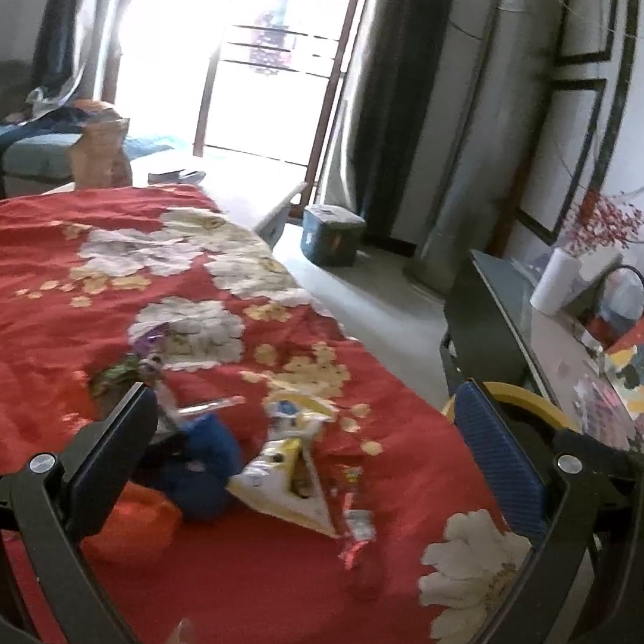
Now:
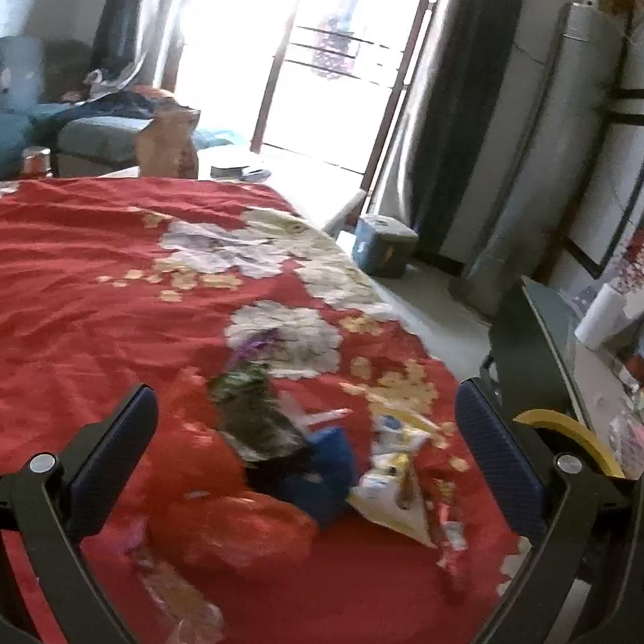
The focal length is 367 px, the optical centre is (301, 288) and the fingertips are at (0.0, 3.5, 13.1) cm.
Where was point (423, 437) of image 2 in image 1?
[320, 421]
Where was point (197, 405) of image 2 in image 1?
[78, 399]
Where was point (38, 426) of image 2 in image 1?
out of view
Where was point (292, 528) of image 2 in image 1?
[153, 518]
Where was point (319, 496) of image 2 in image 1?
[202, 485]
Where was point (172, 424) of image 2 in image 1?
[53, 417]
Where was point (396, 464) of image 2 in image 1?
[285, 450]
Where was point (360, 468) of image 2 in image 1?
[245, 455]
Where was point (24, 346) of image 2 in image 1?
out of view
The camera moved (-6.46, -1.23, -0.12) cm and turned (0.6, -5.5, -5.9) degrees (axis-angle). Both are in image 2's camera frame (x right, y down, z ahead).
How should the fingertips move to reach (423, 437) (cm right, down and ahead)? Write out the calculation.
Match in image 1: (320, 421)
Lens distortion: too large to triangulate
Estimated depth ≈ 24.8 cm
Right of the camera ≈ 9.1 cm
Down from the camera ≈ 11.1 cm
Offset = (right, down, depth) - fingertips = (9.1, 11.1, 24.8) - (0.0, 3.5, 13.1) = (9.1, 7.6, 11.7) cm
Would the fingertips close on that exact spot? no
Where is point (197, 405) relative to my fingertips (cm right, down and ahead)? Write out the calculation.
Match in image 1: (78, 399)
Lens distortion: too large to triangulate
Estimated depth ≈ 19.8 cm
Right of the camera ≈ -6.0 cm
Down from the camera ≈ 6.8 cm
Offset = (right, down, depth) - fingertips = (-6.0, 6.8, 19.8) - (0.0, 3.5, 13.1) = (-6.0, 3.3, 6.7) cm
Would the fingertips close on that exact spot? no
